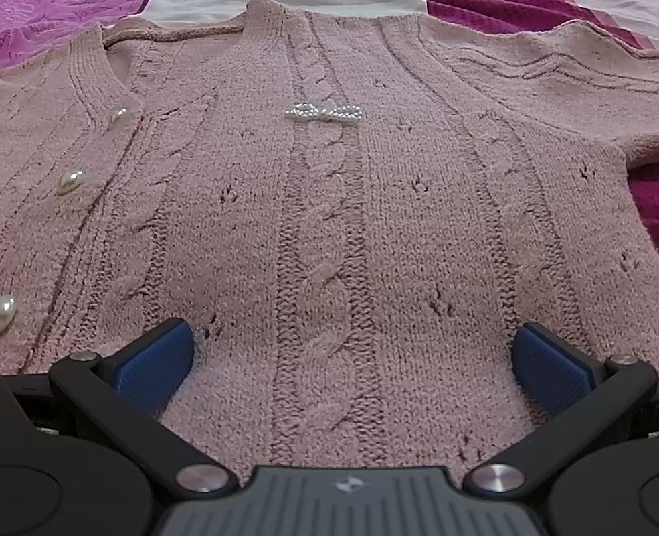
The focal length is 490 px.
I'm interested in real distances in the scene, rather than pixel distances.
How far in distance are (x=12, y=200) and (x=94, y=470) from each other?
0.587ft

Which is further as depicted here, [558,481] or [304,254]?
[304,254]

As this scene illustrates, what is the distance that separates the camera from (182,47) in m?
0.33

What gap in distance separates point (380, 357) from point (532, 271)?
0.06m

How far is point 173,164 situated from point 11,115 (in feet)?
0.54

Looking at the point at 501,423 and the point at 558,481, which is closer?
the point at 558,481

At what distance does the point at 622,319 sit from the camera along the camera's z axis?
0.446ft

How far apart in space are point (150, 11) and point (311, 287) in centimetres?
43.8

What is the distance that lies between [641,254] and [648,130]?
0.331 ft

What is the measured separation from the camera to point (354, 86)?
262mm

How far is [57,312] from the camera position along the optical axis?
0.14 m

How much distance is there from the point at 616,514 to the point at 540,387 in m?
0.07

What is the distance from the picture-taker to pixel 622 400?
71 millimetres

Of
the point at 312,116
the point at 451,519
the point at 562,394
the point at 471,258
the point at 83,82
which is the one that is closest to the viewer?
the point at 451,519

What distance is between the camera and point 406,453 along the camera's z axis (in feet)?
0.37

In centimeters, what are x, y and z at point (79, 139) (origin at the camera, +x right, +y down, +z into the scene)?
(-13.2, -6.4, 23.4)

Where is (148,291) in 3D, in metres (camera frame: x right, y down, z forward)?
(-0.057, 0.008, 0.150)

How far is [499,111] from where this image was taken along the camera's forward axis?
0.772ft

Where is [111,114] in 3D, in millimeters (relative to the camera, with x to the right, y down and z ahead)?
(-123, -83, 252)

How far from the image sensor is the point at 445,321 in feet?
0.47

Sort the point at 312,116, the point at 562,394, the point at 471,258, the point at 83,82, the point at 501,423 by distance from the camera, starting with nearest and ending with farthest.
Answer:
the point at 562,394
the point at 501,423
the point at 471,258
the point at 312,116
the point at 83,82

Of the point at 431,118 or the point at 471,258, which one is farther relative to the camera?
the point at 431,118

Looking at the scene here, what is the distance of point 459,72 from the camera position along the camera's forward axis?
0.27 metres
